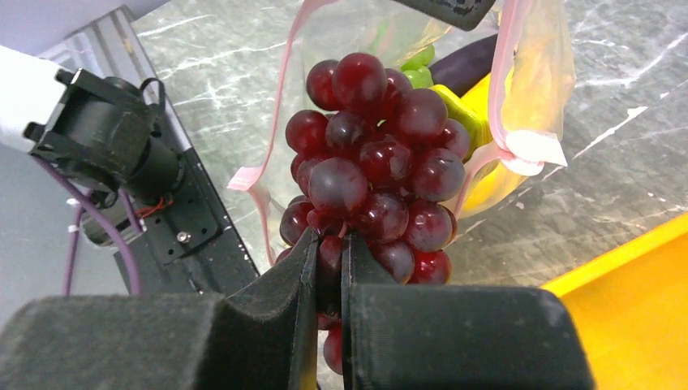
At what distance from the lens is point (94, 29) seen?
0.50m

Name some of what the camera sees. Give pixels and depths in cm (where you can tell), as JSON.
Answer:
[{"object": "zip-top bag", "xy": [535, 72]}, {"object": "zipper", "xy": [246, 178]}, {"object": "dark red grapes", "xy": [373, 171], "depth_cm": 13.2}]

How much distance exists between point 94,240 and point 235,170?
172mm

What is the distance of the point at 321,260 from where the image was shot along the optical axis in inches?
4.69

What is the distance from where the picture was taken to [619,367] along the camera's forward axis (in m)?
0.29

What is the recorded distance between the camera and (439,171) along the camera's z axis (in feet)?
0.43

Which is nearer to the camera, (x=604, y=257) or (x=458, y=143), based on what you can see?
(x=458, y=143)

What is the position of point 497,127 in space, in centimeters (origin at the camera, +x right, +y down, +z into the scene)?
(5.5, -2.4, 13.0)

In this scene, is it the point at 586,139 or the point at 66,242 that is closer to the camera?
the point at 586,139

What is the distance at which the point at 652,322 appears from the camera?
29.7 cm

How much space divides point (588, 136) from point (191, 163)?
43.2 centimetres

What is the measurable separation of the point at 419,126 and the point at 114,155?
10.21 inches

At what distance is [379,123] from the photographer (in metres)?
0.14

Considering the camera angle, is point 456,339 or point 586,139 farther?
point 586,139

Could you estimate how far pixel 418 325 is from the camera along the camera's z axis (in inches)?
1.25

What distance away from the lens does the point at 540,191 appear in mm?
349

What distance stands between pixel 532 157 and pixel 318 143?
8.1cm

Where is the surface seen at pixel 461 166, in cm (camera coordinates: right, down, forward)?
(4.3, -1.0, 13.5)
